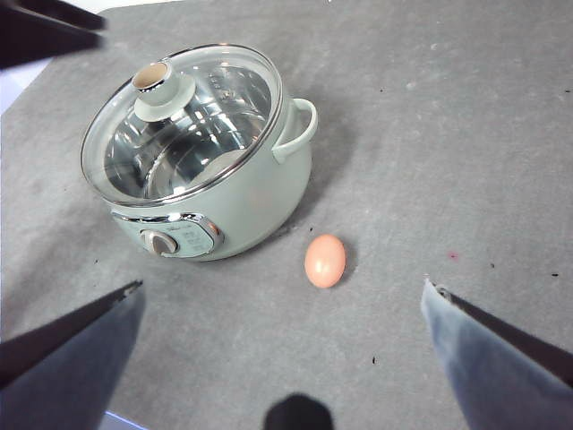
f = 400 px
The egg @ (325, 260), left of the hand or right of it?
right
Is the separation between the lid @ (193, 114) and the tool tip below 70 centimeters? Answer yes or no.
yes
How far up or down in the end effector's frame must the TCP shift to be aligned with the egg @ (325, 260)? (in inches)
down by 4.8 inches
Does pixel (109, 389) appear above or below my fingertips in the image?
below
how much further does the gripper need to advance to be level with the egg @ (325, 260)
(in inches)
10.3 inches
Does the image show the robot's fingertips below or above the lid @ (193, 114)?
below
